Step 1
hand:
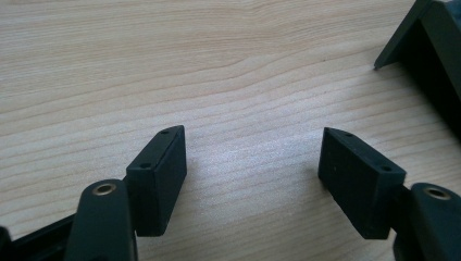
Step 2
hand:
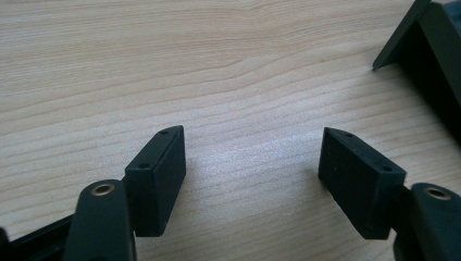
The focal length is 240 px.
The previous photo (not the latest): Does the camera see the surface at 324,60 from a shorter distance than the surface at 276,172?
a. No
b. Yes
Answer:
a.
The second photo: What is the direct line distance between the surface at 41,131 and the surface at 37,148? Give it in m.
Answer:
0.010 m
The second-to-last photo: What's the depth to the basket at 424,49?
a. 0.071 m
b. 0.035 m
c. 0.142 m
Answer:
c.
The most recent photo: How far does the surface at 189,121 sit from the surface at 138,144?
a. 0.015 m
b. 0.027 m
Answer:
b.
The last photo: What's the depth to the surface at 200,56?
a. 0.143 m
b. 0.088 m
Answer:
a.
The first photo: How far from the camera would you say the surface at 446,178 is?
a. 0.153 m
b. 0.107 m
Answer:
b.
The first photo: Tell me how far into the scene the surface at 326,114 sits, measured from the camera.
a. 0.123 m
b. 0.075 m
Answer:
a.
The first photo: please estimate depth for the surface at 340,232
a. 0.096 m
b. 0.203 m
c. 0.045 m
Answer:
a.
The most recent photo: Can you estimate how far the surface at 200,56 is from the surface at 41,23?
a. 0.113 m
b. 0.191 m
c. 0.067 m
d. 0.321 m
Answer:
a.
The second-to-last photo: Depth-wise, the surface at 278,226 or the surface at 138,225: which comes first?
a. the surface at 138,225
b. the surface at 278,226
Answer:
a.
